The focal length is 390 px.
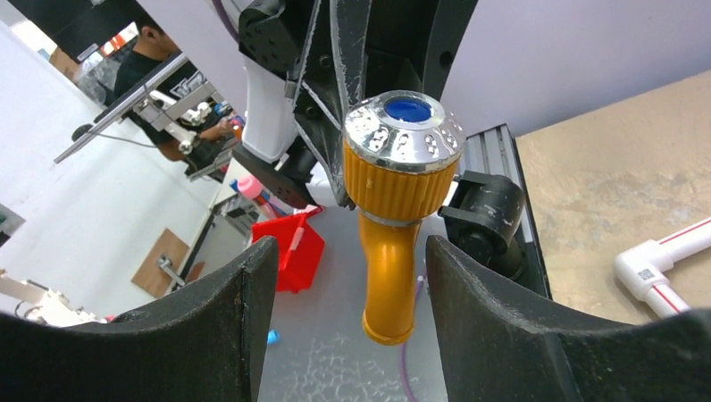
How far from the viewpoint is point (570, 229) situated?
0.49 metres

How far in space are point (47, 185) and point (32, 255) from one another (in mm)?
394

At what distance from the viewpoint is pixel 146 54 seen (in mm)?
1599

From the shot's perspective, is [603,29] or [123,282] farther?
[123,282]

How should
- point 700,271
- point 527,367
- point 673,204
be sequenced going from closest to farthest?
point 527,367
point 700,271
point 673,204

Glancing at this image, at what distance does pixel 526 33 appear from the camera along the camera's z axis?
559 millimetres

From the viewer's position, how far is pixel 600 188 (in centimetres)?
50.0

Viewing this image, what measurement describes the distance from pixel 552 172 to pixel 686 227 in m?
0.18

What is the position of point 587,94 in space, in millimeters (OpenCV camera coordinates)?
(367, -169, 609)

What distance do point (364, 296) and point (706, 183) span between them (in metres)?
0.44

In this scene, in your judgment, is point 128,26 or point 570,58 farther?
point 128,26

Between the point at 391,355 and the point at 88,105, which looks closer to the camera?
the point at 391,355

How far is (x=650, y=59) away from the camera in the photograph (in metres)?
0.56

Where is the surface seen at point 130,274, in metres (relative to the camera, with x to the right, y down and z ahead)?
(-1.438, 0.472, 2.463)

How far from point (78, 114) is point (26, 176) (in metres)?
0.50

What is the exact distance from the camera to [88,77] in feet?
8.15

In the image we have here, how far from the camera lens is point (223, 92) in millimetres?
825

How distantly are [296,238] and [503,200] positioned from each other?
36.5 centimetres

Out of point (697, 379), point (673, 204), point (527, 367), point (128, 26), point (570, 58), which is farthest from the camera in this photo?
point (128, 26)

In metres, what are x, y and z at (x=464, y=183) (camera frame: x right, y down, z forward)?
(0.118, -0.019, 0.424)

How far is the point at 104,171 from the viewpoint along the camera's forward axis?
244.5 centimetres

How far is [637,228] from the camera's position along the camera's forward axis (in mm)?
439

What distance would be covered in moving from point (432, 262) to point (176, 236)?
300.6 centimetres
